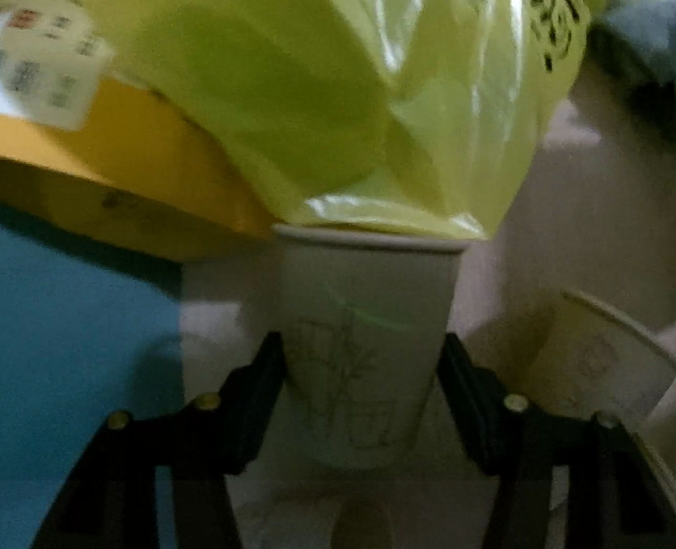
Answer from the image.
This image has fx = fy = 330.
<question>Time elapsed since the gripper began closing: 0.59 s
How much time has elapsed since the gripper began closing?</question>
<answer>0.59 s</answer>
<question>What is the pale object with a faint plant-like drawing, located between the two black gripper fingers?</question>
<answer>A paper cup</answer>
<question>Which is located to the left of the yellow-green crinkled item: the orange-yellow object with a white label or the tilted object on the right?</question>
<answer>The orange-yellow object with a white label is to the left of the yellow-green crinkled item.</answer>
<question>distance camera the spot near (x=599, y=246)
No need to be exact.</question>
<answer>It's roughly 13 cm from the lens.</answer>
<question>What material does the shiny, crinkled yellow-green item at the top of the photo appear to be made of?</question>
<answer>It appears to be made of thin plastic.</answer>
